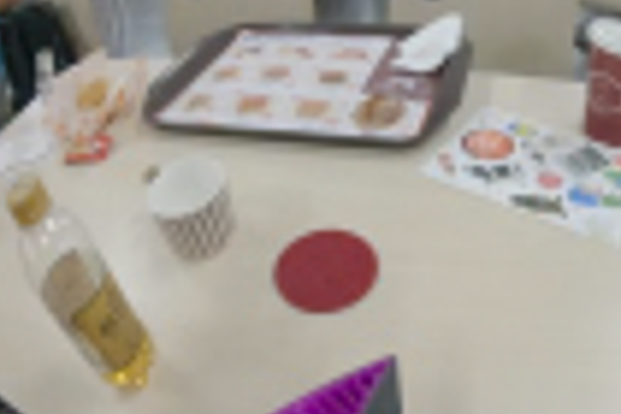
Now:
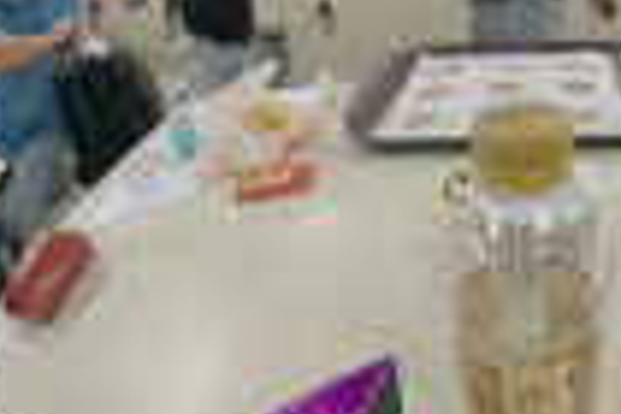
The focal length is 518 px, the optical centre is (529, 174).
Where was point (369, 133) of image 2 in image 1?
[157, 113]
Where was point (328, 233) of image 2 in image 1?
[98, 197]
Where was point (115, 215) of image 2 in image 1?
out of view
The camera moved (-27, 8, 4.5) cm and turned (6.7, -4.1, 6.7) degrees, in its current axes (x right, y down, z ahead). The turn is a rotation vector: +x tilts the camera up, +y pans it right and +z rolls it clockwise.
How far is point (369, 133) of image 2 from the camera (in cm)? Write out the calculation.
Match in image 1: (157, 113)
Lens distortion: too large to triangulate
Depth ~ 52.1 cm
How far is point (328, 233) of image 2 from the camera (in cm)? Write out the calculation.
Match in image 1: (98, 197)
Lens distortion: too large to triangulate
Depth ~ 39.0 cm
